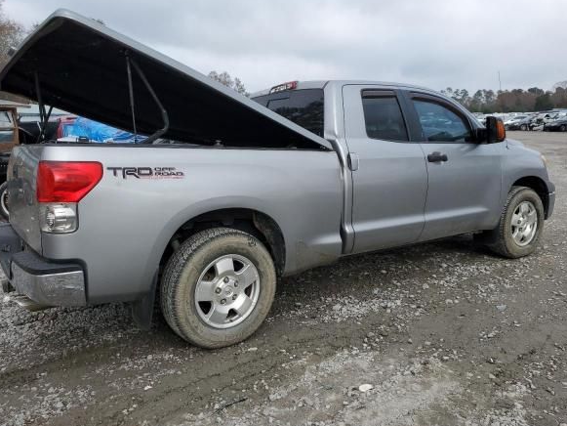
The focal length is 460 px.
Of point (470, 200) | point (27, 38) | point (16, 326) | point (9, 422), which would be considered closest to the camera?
point (9, 422)

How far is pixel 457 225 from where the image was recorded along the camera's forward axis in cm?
444

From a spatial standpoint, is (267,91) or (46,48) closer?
(46,48)

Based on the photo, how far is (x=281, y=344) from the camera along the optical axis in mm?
3225

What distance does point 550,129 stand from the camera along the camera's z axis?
43012mm

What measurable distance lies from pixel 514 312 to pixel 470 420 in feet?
5.27

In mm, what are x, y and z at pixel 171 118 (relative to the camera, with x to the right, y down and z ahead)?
(-1050, -882, 4289)

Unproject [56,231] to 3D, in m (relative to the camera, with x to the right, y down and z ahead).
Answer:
(-1.22, 0.10, 2.46)

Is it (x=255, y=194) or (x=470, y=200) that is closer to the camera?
(x=255, y=194)

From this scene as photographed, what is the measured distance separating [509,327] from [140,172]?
114 inches

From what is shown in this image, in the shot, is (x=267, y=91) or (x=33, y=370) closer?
(x=33, y=370)

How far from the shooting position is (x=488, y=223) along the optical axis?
4.74 meters

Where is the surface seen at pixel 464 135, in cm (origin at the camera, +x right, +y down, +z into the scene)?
(177, -76, 456)

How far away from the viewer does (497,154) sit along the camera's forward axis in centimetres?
473

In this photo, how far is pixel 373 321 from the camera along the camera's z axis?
3596mm

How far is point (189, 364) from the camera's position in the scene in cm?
296

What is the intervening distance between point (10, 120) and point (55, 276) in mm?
7375

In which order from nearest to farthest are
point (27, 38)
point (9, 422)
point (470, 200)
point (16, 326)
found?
1. point (9, 422)
2. point (27, 38)
3. point (16, 326)
4. point (470, 200)

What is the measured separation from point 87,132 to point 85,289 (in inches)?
277

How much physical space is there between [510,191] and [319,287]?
2387mm

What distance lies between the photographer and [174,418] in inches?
96.5

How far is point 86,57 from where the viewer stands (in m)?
3.29

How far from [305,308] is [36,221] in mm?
2146
